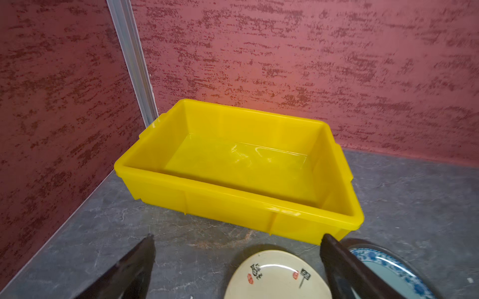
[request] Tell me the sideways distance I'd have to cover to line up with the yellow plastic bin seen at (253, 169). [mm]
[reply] Right by 41 millimetres.
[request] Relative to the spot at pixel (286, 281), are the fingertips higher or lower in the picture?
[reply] Higher.
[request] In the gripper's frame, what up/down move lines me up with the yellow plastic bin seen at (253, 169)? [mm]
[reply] Down by 130 millimetres.
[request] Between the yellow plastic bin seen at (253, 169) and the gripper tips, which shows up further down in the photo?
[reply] The gripper tips.
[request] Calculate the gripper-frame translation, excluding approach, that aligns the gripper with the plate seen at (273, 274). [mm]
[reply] Right by 54 millimetres; down by 178 millimetres.
